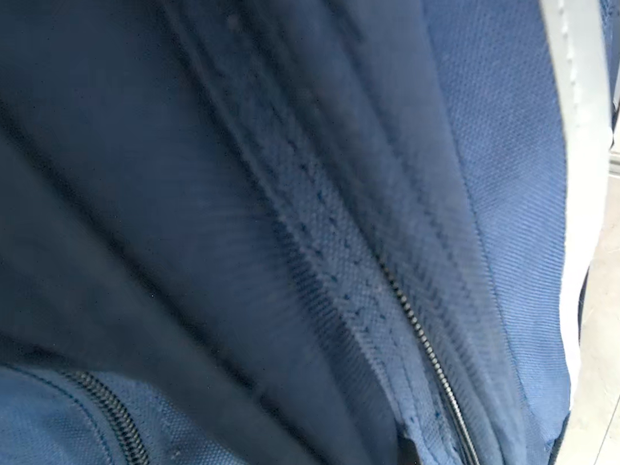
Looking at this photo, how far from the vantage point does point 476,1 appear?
2.36 inches

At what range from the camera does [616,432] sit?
609 millimetres

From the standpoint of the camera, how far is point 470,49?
0.207ft

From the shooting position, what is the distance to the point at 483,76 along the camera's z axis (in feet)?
0.212

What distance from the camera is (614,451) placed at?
0.604 m

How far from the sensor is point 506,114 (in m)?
0.068
